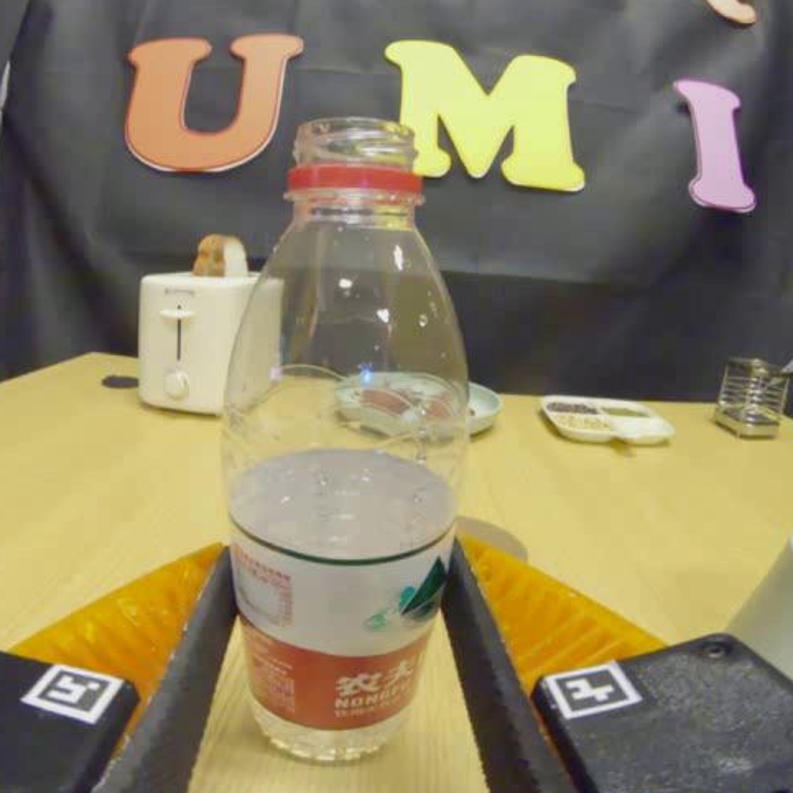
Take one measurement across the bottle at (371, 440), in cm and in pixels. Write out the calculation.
Real size ≈ 5.4 cm
Edges: (222, 440), (466, 440)
Apparent size = 466 - 222 = 244 px
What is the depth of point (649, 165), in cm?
79.2
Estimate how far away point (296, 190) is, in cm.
11.5
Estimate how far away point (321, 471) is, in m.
0.106
